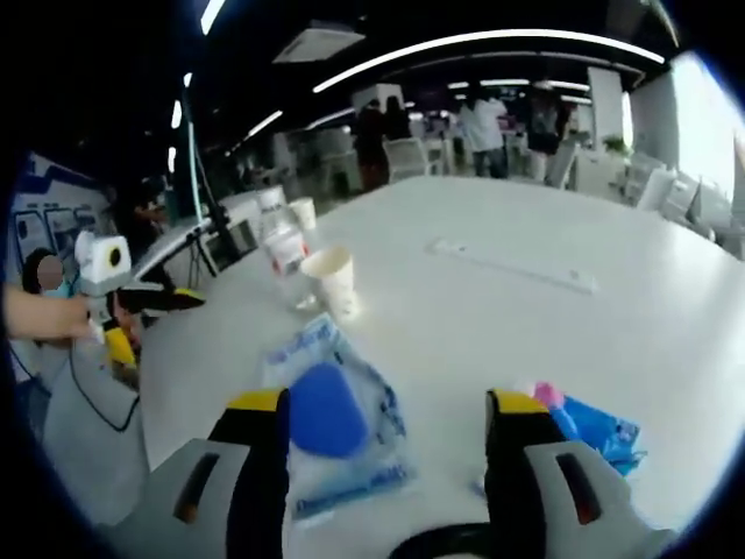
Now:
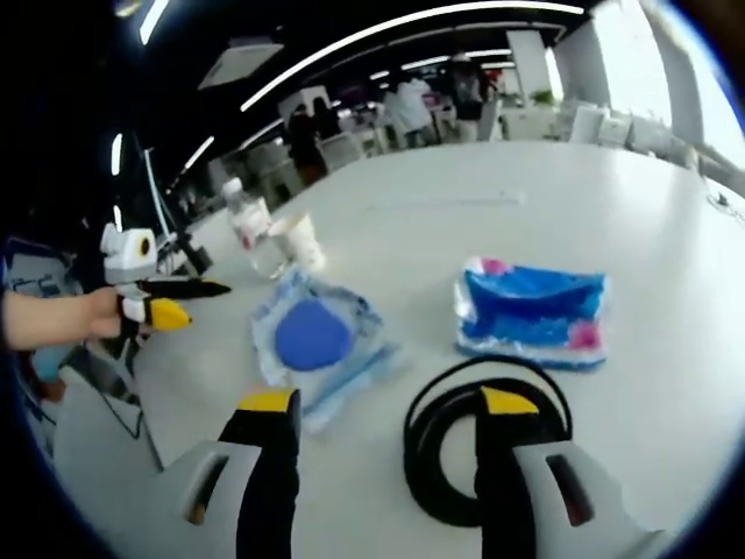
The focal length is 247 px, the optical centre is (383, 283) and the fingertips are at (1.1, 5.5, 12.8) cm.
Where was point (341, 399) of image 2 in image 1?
[337, 512]
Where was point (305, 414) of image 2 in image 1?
[297, 508]
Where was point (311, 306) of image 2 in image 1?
[332, 374]
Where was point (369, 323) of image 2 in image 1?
[391, 427]
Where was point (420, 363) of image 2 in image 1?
[432, 498]
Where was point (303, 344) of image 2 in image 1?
[314, 420]
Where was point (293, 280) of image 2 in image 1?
[320, 332]
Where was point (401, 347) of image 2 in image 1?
[416, 473]
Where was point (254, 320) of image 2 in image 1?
[267, 362]
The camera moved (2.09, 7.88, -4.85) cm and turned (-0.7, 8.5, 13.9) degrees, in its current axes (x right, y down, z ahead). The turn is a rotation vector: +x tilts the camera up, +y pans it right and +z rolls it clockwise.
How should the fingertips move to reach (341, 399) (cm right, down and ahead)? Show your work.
In image 1: (337, 512)
Lens distortion: too large to triangulate
Estimated depth ≈ 16.2 cm
Right of the camera ≈ -3.1 cm
Down from the camera ≈ 8.3 cm
From the fingertips = (right, down, depth) − fingertips = (-3.1, 8.3, 16.2) − (1.1, 5.5, 12.8) = (-4.2, 2.8, 3.4) cm
Between the fingers? no
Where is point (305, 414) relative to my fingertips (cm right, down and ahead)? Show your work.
In image 1: (297, 508)
Lens distortion: too large to triangulate
Estimated depth ≈ 16.2 cm
Right of the camera ≈ -5.9 cm
Down from the camera ≈ 9.9 cm
From the fingertips = (right, down, depth) − fingertips = (-5.9, 9.9, 16.2) − (1.1, 5.5, 12.8) = (-7.0, 4.4, 3.4) cm
Between the fingers? no
